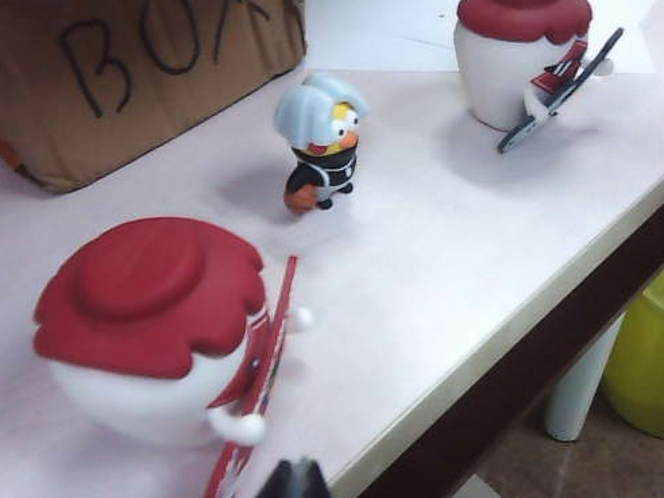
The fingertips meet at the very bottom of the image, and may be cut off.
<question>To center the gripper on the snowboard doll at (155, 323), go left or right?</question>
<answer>To line up with the snowboard doll at (155, 323), the gripper must shift left.</answer>
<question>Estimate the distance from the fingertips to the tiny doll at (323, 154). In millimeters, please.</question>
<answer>The tiny doll at (323, 154) sits 183 mm from the gripper's fingertips.</answer>
